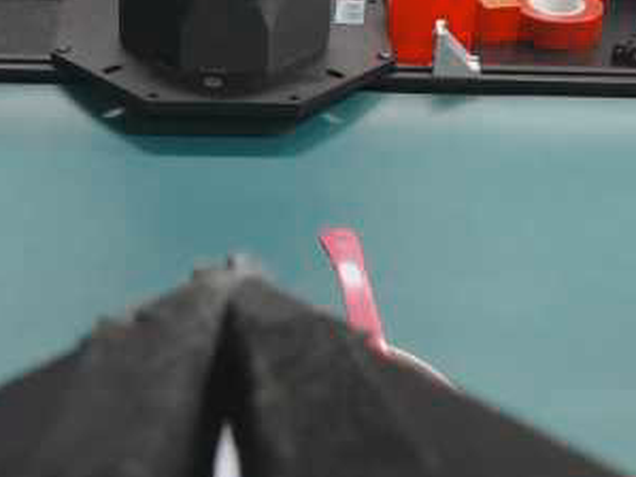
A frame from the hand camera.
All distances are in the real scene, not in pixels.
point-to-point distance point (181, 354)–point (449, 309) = 516mm.
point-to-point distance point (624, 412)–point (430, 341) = 84mm.
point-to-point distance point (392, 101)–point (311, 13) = 67mm.
